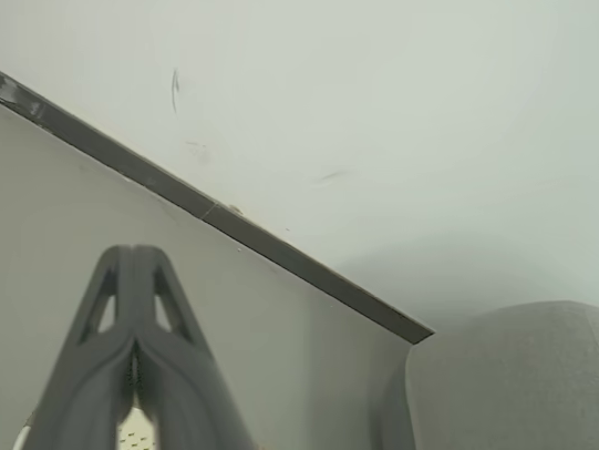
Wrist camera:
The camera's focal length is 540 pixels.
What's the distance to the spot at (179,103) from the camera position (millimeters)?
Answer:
791
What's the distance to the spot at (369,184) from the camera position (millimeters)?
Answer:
887
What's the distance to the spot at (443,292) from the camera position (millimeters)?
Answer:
1037
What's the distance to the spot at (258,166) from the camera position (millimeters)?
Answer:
864
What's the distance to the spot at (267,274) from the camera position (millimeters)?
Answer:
959
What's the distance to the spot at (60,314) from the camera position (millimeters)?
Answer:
626
